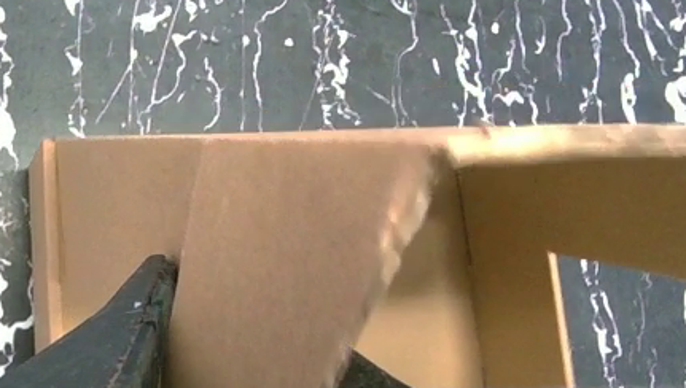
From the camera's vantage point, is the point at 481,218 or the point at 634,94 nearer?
the point at 481,218

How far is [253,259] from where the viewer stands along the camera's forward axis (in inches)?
3.75

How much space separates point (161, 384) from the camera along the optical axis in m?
0.116

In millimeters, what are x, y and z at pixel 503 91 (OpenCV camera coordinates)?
(102, -67, 473)

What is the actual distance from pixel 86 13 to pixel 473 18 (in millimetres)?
252

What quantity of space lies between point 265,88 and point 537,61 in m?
0.206

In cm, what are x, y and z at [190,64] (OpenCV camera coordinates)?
(-8.2, -6.9, 36.1)

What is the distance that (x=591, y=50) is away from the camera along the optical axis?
0.520 m

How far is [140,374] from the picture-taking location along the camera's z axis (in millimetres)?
89

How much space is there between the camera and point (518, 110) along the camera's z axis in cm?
47.6

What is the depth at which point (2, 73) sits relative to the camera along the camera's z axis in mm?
309

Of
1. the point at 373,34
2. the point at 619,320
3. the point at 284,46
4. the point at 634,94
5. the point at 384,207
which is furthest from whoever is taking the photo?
the point at 634,94

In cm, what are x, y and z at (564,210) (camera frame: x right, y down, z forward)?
(10.9, 0.8, 37.2)

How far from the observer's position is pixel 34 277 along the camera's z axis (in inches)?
11.69

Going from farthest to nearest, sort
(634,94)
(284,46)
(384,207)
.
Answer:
(634,94), (284,46), (384,207)

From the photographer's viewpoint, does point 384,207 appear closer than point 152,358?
Yes

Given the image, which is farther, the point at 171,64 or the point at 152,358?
the point at 171,64

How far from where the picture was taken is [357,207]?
0.250 feet

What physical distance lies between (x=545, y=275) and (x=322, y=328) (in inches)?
12.92

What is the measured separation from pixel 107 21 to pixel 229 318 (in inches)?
11.17

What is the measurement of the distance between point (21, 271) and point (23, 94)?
8.6cm

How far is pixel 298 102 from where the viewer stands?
0.392 m

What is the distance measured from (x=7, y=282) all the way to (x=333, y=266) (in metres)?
0.269
